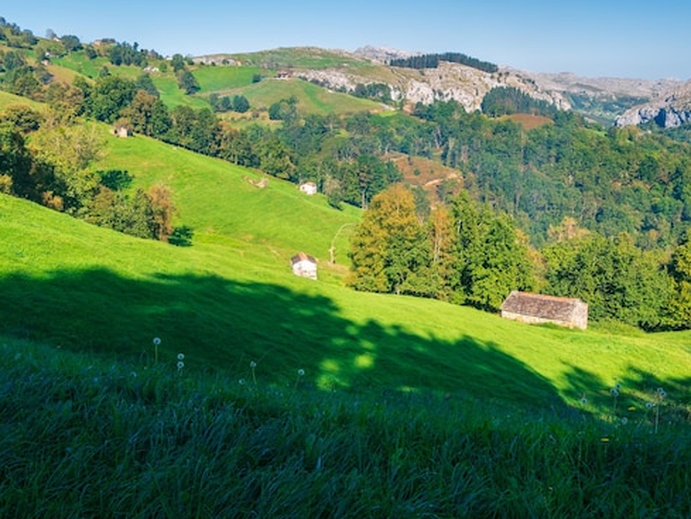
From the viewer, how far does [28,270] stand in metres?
21.0

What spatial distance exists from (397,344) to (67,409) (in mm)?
26988

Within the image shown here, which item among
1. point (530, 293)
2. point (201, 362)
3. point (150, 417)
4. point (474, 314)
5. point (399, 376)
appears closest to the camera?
point (150, 417)

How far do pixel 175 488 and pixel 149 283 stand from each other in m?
23.2

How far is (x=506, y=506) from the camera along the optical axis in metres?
3.85

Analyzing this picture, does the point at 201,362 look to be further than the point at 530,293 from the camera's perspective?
No

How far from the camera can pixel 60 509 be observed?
10.6ft

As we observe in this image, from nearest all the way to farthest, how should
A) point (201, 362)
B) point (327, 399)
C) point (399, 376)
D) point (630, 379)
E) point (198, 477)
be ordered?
point (198, 477) < point (327, 399) < point (201, 362) < point (399, 376) < point (630, 379)

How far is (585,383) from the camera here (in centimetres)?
3403

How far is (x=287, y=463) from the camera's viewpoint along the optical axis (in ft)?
13.7

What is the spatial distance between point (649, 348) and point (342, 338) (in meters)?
31.4

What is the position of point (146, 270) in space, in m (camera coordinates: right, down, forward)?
(-10.18, 0.58, 28.26)

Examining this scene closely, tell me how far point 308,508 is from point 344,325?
92.7ft

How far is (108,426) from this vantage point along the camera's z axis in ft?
14.5

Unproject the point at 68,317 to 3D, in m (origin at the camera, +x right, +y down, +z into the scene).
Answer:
(-8.83, 1.85, 17.64)

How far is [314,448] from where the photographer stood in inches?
176

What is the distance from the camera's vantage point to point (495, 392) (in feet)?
86.2

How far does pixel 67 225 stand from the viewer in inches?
1384

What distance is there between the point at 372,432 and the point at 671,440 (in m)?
2.82

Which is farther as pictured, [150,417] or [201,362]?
[201,362]

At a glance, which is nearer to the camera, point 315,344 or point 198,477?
point 198,477

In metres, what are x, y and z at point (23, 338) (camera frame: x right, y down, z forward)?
(-8.32, 2.04, 14.27)

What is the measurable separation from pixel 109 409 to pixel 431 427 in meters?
2.87
